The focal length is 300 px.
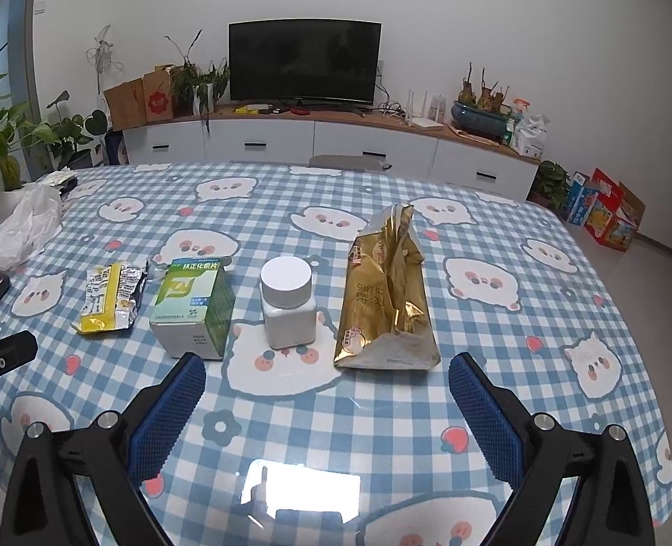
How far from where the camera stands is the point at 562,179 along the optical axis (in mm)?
1311

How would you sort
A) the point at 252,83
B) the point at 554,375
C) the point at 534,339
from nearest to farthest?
the point at 554,375, the point at 534,339, the point at 252,83

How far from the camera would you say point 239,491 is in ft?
0.513

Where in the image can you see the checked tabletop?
[401, 425]

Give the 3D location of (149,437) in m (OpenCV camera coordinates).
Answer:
(-0.050, 0.045, 0.062)

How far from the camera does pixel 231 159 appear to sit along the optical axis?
55.51 inches

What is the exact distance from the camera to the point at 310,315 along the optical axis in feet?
0.745

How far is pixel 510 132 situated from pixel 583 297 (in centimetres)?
130.2

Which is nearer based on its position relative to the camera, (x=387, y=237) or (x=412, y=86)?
(x=387, y=237)

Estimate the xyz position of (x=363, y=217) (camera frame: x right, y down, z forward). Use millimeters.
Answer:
(37, -75, 409)

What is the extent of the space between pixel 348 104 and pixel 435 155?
51.8 cm

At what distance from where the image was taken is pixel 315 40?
43.57 inches

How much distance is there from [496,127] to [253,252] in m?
1.448

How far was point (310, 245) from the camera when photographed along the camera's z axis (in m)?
0.354

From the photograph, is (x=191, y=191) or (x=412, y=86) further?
(x=412, y=86)

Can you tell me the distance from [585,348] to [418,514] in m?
0.271

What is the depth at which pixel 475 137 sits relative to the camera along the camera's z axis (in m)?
1.267

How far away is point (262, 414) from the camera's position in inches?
7.95
